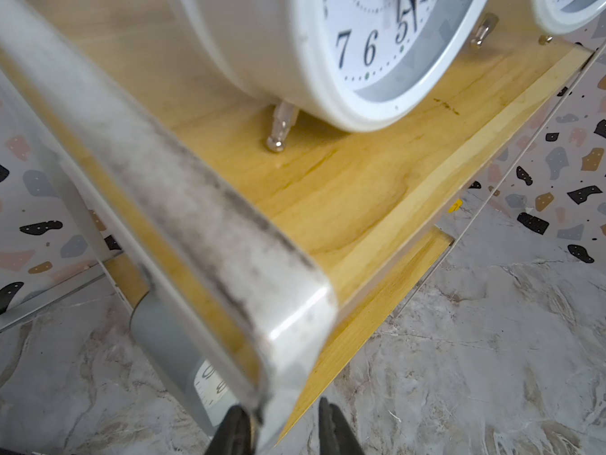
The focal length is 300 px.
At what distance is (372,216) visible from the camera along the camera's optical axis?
8.6cm

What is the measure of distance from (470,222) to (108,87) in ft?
2.117

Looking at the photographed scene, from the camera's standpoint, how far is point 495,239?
0.589m

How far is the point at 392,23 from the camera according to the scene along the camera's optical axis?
0.089 m

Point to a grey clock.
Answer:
[172, 351]

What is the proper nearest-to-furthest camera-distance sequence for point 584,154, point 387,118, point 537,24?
point 387,118
point 537,24
point 584,154

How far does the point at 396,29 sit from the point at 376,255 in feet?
0.202

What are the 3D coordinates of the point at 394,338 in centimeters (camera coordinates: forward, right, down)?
(42.4, 12.7, 14.8)

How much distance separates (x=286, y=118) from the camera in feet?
0.292

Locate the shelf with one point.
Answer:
(164, 201)

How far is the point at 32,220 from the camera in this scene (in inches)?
13.74

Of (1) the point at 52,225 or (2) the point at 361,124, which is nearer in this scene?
(2) the point at 361,124

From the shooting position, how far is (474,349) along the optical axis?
0.433m

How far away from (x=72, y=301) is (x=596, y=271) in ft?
2.825

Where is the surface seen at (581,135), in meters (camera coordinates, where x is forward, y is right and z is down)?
(0.573, 0.489, -0.150)

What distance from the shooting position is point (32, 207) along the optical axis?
343mm

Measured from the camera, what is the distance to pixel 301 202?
8.4cm

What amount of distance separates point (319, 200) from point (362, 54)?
0.039 metres

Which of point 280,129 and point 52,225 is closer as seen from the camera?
point 280,129
